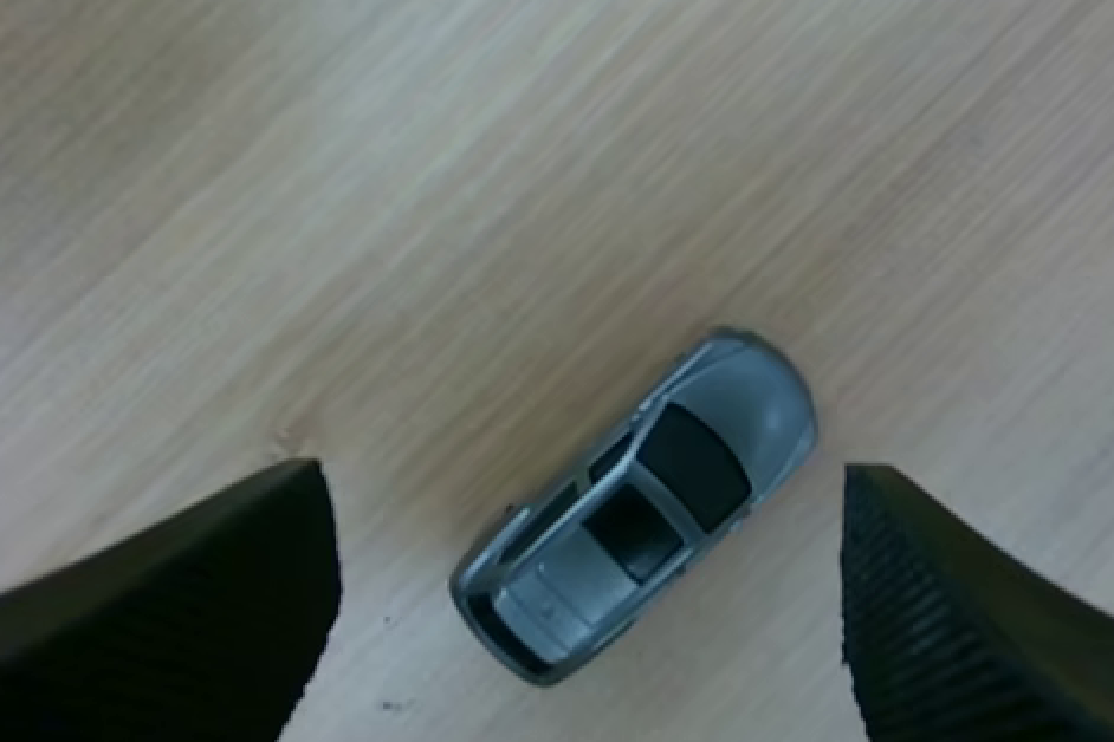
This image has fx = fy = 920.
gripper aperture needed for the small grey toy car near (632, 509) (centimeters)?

It's about 2.3 cm across.

